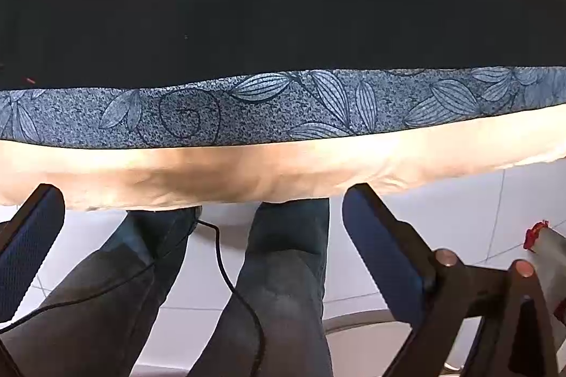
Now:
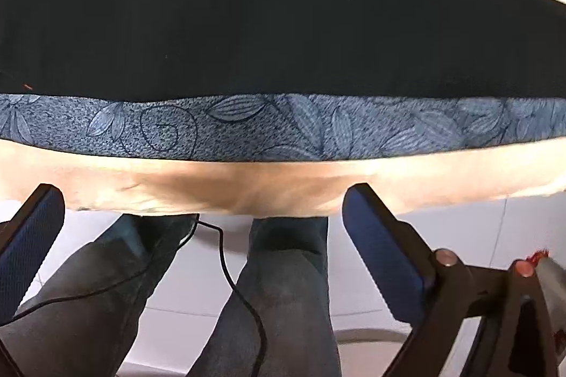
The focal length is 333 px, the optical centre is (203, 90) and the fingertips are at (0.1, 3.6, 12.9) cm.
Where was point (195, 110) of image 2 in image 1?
[218, 92]
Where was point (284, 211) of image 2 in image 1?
[305, 192]
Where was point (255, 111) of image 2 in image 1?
[279, 89]
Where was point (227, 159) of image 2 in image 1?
[253, 142]
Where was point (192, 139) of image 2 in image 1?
[216, 122]
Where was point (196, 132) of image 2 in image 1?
[219, 115]
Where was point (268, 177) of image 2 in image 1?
[292, 157]
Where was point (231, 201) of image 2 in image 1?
[251, 187]
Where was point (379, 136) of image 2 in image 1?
[401, 107]
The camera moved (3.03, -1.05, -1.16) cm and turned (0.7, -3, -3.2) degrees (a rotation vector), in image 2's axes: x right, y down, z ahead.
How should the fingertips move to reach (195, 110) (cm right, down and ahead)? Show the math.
In image 1: (218, 92)
Lens distortion: small
With the camera's turn undone = (218, 92) rotated by (-0.7, 3, 3.2) degrees = (235, 97)
Shift in x = 235 - 195 = 40 px
Pixels from centre = 235 - 203 = 32 px
Depth = (focal length * move right - pixels from centre * move ahead) / shift = (333 * 3.03 - 32 * (-1.16)) / 40 = (1008.99 - (-37.12)) / 40 = 1046.11 / 40 = 26.2 cm
Right of the camera = (x - centre x) * depth / focal length = (195 - 203) * 26.2 / 333 = -0.6 cm
Down from the camera = (y - centre y) * depth / focal length = (110 - 90) * 26.2 / 333 = 1.6 cm
Offset = (right, down, depth) - fingertips = (-0.6, 1.6, 26.2) - (0.1, 3.6, 12.9) = (-0.7, -2.0, 13.3) cm
Would closing now pinch that exact spot? no
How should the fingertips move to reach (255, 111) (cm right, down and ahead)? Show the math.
In image 1: (279, 89)
Lens distortion: small
With the camera's turn undone = (279, 89) rotated by (-0.7, 3, 3.2) degrees = (297, 98)
Shift in x = 297 - 255 = 42 px
Pixels from centre = 297 - 203 = 94 px
Depth = (focal length * move right - pixels from centre * move ahead) / shift = (333 * 3.03 - 94 * (-1.16)) / 42 = (1008.99 - (-109.04)) / 42 = 1118.03 / 42 = 26.6 cm
Right of the camera = (x - centre x) * depth / focal length = (255 - 203) * 26.6 / 333 = 4.2 cm
Down from the camera = (y - centre y) * depth / focal length = (111 - 90) * 26.6 / 333 = 1.7 cm
Offset = (right, down, depth) - fingertips = (4.2, 1.7, 26.6) - (0.1, 3.6, 12.9) = (4.1, -1.9, 13.7) cm
Would closing now pinch that exact spot? no
